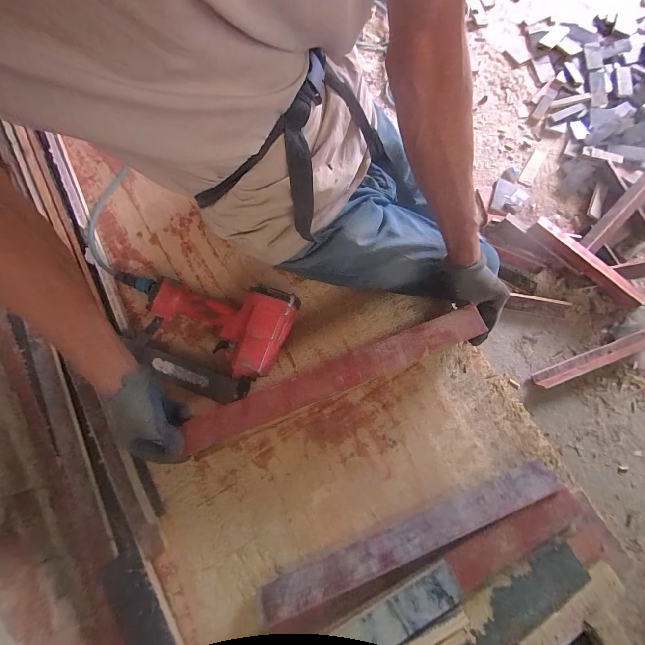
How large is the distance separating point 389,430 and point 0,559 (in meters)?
0.630

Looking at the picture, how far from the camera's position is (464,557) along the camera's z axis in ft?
1.470

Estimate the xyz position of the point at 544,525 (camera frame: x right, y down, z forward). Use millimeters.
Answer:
(347, 318, 442)

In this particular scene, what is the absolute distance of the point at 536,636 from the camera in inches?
17.05

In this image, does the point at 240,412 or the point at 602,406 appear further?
the point at 602,406

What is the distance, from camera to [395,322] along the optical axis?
0.551 metres

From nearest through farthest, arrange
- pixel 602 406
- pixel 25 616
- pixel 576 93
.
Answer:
pixel 25 616, pixel 602 406, pixel 576 93

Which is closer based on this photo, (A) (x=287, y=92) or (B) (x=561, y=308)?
(A) (x=287, y=92)

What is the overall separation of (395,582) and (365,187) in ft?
2.114

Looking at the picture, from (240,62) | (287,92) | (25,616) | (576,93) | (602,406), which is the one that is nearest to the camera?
(240,62)

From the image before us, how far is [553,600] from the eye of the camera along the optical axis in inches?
17.57

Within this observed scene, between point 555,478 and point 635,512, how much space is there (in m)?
1.113

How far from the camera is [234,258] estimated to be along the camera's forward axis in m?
0.580

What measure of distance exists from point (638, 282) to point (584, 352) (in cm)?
45.6

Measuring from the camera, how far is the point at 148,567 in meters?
0.462

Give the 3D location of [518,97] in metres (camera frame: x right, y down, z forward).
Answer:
(1.056, -1.215, 1.523)

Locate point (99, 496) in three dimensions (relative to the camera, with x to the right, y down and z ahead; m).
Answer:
(-0.374, 0.292, 0.474)

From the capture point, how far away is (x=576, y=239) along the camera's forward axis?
1279mm

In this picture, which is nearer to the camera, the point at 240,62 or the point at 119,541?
the point at 240,62

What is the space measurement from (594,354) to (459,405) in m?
1.098

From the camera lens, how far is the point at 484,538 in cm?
45.5

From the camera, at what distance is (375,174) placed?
1.674ft

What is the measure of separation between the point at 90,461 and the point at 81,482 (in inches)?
1.35
